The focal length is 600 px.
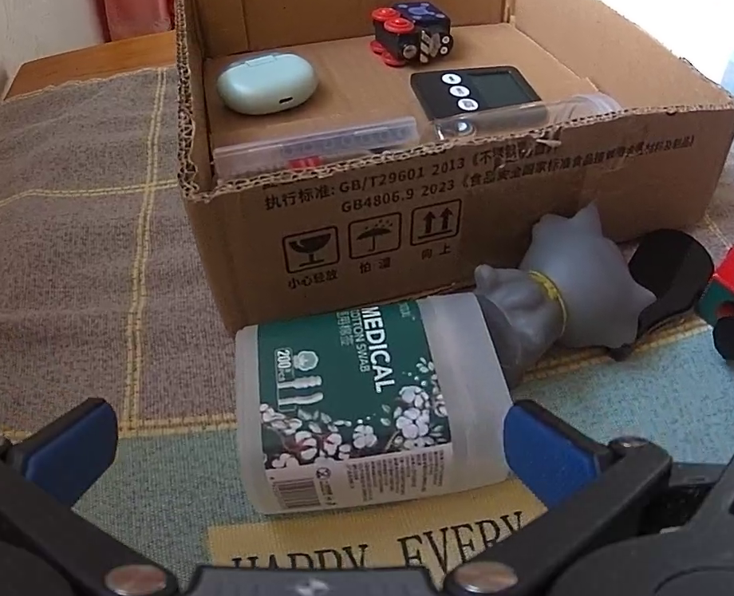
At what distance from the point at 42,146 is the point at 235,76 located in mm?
133

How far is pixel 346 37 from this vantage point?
0.409 meters

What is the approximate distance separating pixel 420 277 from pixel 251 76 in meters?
0.164

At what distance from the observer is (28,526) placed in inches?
2.59

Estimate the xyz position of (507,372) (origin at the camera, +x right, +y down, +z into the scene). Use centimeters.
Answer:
(5.2, 2.7, 21.3)

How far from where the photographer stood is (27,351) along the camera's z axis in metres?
0.234

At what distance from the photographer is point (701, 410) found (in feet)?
0.721

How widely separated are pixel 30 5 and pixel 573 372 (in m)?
0.608

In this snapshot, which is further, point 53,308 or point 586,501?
point 53,308

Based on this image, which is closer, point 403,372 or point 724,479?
point 724,479

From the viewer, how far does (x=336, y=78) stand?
364 mm

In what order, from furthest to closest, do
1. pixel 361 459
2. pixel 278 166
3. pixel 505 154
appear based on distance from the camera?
pixel 278 166 → pixel 505 154 → pixel 361 459

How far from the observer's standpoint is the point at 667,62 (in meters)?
0.275

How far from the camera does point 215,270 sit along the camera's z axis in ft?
0.693

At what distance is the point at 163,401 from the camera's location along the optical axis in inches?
8.85

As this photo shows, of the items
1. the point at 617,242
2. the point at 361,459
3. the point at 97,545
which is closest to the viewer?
the point at 97,545

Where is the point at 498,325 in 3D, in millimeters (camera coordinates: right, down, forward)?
(46, 10, 206)

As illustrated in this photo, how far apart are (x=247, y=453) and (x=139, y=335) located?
10.2cm

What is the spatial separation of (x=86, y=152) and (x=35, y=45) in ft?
1.015

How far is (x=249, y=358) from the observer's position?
0.189 metres

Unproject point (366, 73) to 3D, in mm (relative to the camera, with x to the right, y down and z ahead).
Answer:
(1, -145, 367)

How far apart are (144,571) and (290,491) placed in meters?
0.115

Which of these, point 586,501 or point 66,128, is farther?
point 66,128
